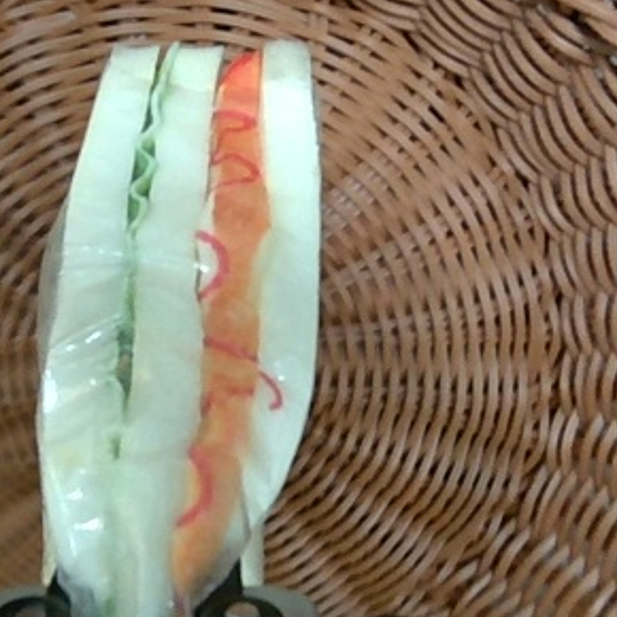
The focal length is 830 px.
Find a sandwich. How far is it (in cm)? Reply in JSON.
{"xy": [175, 384], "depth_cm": 14.1}
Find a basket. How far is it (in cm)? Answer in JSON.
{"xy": [558, 192], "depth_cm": 22.2}
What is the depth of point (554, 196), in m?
0.223
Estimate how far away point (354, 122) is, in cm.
22.8
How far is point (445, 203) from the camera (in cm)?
23.1
